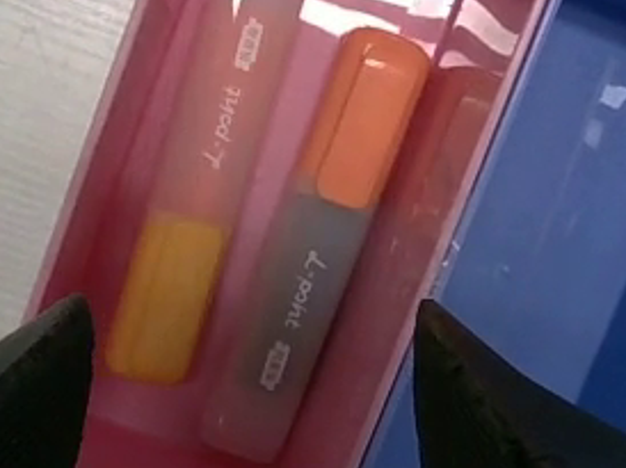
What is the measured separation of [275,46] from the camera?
229mm

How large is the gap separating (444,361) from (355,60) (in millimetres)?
120

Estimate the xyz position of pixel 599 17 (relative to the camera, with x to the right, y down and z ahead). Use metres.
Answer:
(0.077, -0.059, 0.243)

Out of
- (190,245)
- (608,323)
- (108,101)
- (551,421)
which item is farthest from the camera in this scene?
(608,323)

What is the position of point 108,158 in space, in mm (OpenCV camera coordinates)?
(-45, -17, 196)

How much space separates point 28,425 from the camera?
0.111 meters

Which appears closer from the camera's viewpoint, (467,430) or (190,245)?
(467,430)

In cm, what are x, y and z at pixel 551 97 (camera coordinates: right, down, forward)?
(6.5, -3.7, 24.5)

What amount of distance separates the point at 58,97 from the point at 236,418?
9.8 cm

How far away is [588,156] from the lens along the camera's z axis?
24.8cm

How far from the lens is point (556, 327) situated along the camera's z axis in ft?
0.834

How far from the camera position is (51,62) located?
23.5 cm

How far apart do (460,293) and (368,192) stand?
0.145ft

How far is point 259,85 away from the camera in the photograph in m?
0.229

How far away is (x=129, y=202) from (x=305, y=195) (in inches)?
1.81

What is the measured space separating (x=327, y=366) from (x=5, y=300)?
3.52 inches

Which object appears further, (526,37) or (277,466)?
(277,466)

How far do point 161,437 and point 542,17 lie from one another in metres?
0.150

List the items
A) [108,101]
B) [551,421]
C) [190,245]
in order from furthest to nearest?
[190,245] > [108,101] > [551,421]

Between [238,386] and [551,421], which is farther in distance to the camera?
[238,386]

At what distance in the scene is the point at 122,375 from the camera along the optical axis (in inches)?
9.00

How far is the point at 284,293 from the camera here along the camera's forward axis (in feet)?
0.769

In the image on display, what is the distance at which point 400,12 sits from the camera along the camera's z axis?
0.781ft
